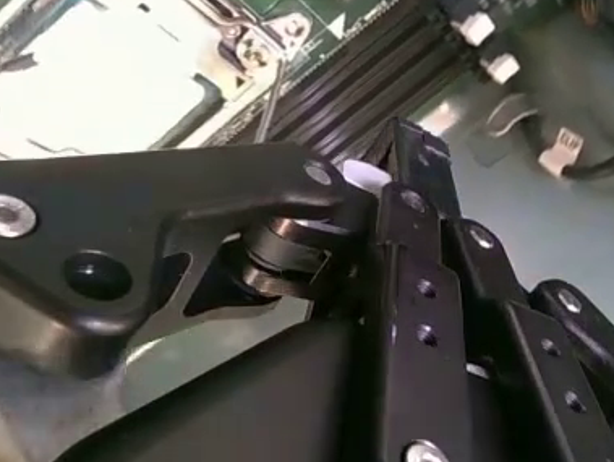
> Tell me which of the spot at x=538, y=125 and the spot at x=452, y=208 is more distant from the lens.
spot at x=538, y=125
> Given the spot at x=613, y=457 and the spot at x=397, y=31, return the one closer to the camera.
spot at x=613, y=457
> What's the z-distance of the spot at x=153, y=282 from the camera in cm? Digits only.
7.6
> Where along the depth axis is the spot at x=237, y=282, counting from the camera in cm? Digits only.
10.8
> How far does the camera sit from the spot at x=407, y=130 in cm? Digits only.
14.8
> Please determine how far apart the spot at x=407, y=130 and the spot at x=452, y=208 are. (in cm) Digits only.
2.8
